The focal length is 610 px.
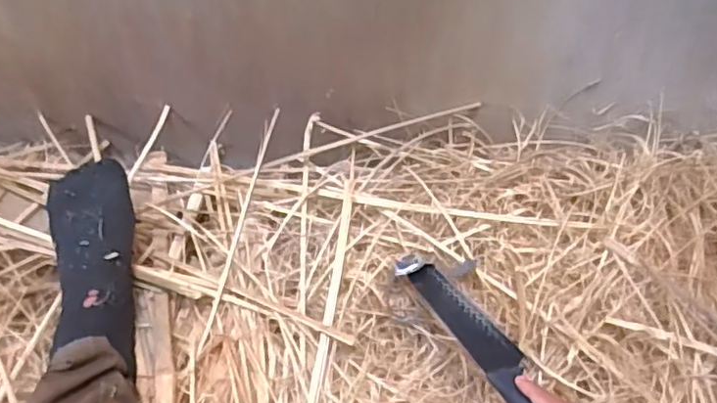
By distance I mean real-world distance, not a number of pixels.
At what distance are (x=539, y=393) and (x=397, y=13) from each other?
45.1 centimetres

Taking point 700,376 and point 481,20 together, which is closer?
point 700,376

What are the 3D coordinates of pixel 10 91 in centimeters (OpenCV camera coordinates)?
(-50.2, -15.7, 90.2)

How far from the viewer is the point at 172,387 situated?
66.3cm

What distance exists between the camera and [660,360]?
624 mm

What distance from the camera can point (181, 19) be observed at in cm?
77.8

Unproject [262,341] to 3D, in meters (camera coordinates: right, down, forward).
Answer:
(-0.112, 0.166, 0.713)

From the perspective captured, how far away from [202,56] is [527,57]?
41.0cm

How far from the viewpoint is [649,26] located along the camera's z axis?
68.6 cm

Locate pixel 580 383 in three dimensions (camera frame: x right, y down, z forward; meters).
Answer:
(0.234, 0.193, 0.634)

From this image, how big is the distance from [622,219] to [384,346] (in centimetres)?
30.5

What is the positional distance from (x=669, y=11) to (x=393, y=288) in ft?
1.386

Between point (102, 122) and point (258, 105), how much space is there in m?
0.268

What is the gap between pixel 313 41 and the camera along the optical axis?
774mm

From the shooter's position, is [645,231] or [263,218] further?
[263,218]

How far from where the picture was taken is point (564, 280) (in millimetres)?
690

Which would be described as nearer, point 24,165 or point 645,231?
point 645,231

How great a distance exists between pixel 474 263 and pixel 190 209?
1.330 ft

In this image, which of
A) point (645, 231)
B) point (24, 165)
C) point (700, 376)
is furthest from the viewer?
point (24, 165)

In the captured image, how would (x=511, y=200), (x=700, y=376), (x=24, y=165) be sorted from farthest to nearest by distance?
(x=24, y=165), (x=511, y=200), (x=700, y=376)

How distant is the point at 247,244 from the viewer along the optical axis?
79.1 cm

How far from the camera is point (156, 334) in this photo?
28.32 inches

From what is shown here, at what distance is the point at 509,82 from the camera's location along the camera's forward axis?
0.764 m
